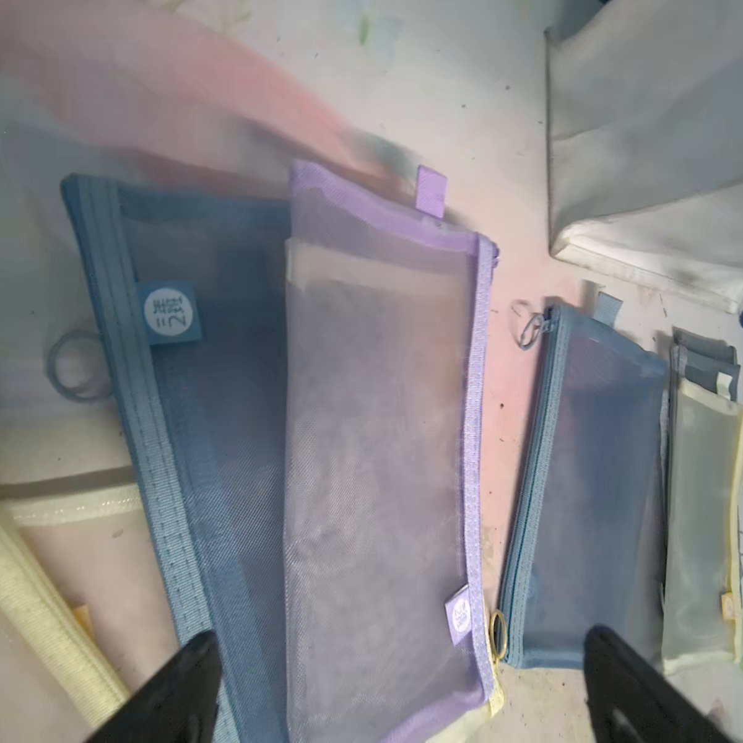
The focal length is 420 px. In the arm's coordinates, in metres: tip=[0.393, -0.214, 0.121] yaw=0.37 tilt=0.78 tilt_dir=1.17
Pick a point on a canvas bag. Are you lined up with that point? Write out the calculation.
Canvas bag: at (722, 129)
Going straight down, the gripper lands at: (273, 538)
Offset right in the picture: about 0.215 m
Offset up in the picture: about 0.194 m
Picture right, in the arm's axes = (cos(yaw), sin(yaw)) = (cos(0.37), sin(0.37)) = (0.932, 0.362)
Picture up, in the arm's axes = (-sin(yaw), cos(yaw)) = (-0.362, 0.932)
Move = offset right * picture right + offset up * picture up = 0.215 * (0.932, 0.362) + 0.194 * (-0.362, 0.932) = (0.130, 0.259) m
Goal = tip + move = (0.393, -0.214) + (0.130, 0.259) = (0.523, 0.045) m
Length of the move = sqrt(0.130^2 + 0.259^2) = 0.290 m
Lined up (within 0.02 m)? 0.290 >= 0.02, so no
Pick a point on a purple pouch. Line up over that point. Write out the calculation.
Purple pouch: at (380, 418)
Going straight down, the gripper lands at: (273, 538)
Offset right in the picture: about 0.053 m
Offset up in the picture: about 0.047 m
Picture right, in the arm's axes = (cos(yaw), sin(yaw)) = (cos(0.37), sin(0.37)) = (0.932, 0.362)
Picture up, in the arm's axes = (-sin(yaw), cos(yaw)) = (-0.362, 0.932)
Move = offset right * picture right + offset up * picture up = 0.053 * (0.932, 0.362) + 0.047 * (-0.362, 0.932) = (0.032, 0.063) m
Goal = tip + move = (0.393, -0.214) + (0.032, 0.063) = (0.425, -0.151) m
Length of the move = sqrt(0.032^2 + 0.063^2) = 0.071 m
Lined up before the move (within 0.02 m)? 0.071 >= 0.02, so no
